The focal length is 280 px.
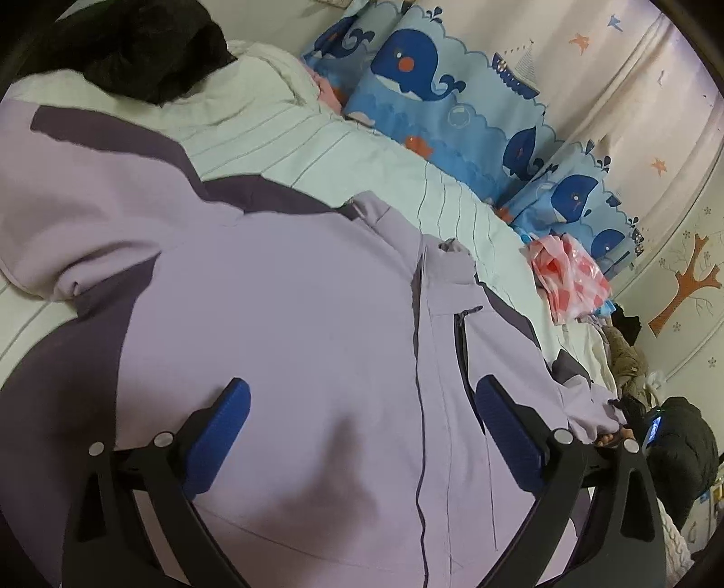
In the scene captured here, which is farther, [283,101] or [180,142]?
[283,101]

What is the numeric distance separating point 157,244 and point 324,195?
322 millimetres

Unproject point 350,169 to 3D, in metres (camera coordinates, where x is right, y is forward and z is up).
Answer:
(-0.023, 0.518, 0.275)

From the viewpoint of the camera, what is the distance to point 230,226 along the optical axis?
0.20m

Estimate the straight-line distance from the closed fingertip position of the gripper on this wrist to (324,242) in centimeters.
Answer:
16.1

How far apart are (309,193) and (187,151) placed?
21.7cm

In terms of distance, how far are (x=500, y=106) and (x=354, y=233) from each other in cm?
85.0

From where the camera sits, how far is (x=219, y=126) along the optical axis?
391 millimetres

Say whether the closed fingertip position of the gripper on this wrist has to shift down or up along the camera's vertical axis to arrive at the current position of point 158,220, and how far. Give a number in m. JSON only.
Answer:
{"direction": "up", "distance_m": 0.096}

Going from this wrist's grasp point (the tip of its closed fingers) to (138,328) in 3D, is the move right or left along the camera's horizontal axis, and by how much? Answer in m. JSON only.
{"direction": "left", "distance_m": 0.118}

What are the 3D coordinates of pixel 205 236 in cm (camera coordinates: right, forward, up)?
(-11.7, 17.8, 5.1)

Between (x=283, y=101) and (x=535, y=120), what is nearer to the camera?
(x=283, y=101)

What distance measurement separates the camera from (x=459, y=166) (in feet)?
2.71

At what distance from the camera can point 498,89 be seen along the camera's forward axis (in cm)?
63.0

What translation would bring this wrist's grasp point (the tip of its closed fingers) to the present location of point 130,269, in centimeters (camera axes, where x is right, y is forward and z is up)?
(-14.2, -0.6, 5.6)

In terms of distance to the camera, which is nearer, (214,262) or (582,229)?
(214,262)

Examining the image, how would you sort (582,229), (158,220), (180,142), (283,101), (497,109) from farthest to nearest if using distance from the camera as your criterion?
(582,229), (497,109), (283,101), (180,142), (158,220)

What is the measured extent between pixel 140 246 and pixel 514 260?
0.76m

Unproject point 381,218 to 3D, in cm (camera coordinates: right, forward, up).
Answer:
(2.3, 31.9, 10.3)

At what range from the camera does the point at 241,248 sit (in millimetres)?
194

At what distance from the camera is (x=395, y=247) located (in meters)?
0.32

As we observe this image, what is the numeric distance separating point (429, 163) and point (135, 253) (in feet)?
2.75

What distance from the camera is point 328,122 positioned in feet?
1.94

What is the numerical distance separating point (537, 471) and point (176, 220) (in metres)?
0.24

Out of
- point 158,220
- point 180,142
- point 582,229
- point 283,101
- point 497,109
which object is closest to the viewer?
point 158,220

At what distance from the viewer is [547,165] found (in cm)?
74.5

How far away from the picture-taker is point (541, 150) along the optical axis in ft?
2.61
